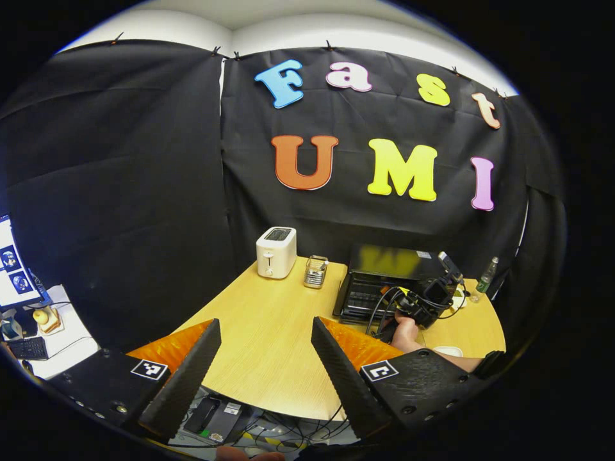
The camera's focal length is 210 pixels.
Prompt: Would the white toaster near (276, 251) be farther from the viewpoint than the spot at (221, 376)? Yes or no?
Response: yes

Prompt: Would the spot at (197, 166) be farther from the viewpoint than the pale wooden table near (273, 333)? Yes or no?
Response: yes

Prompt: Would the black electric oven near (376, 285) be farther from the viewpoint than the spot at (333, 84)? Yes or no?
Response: no

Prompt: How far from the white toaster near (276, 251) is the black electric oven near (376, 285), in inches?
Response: 13.3

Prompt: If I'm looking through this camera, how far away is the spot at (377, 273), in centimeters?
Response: 46.1

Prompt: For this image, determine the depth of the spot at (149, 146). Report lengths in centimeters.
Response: 47.2

